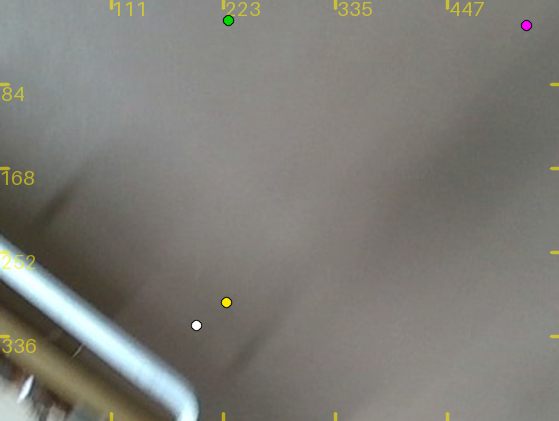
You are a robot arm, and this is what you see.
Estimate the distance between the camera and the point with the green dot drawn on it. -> Depth: 44.9 centimeters.
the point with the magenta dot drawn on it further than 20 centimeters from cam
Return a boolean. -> true
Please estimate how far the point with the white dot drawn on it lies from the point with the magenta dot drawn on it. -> About 30.3 centimeters apart.
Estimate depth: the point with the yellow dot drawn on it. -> The camera is 48.8 centimeters from the point with the yellow dot drawn on it.
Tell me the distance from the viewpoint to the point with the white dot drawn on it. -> Estimated at 48.9 centimeters.
